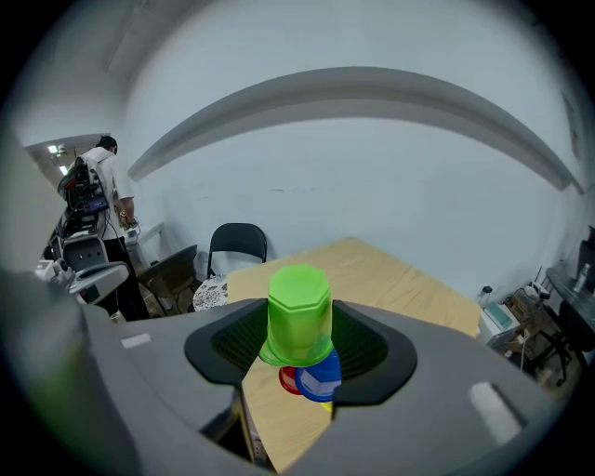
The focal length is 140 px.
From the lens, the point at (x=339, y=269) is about 463 millimetres away.
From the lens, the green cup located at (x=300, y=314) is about 98 millimetres away.
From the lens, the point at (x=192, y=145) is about 786 millimetres away.
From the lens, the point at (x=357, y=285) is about 383 millimetres away.
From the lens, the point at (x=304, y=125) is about 578 millimetres away.
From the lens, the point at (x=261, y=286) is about 402 millimetres away.
